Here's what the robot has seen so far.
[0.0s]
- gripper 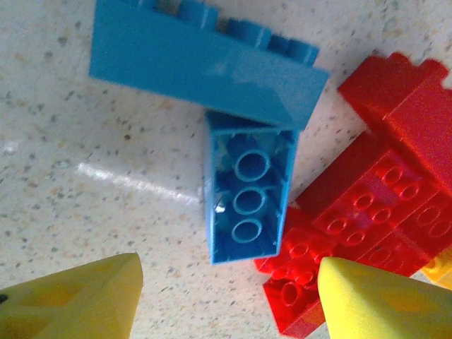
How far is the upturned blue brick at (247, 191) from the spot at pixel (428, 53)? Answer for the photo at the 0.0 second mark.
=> The direct distance between the upturned blue brick at (247, 191) and the spot at pixel (428, 53) works out to 3.8 in.
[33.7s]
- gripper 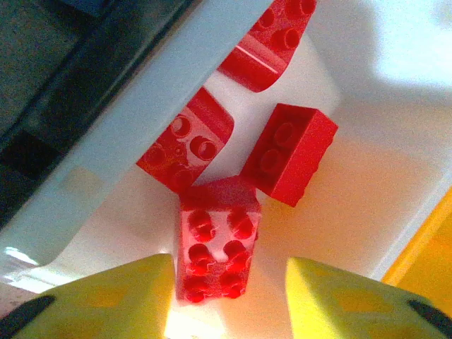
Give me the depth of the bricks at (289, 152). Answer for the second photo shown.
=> The distance from the camera to the bricks at (289, 152) is 5.0 in.
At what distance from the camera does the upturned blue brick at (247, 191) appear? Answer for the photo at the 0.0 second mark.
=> Relative to the camera, the upturned blue brick at (247, 191) sits at a depth of 4.5 in.
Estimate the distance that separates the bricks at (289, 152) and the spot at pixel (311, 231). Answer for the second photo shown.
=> The actual distance between the bricks at (289, 152) and the spot at pixel (311, 231) is close to 1.7 in.
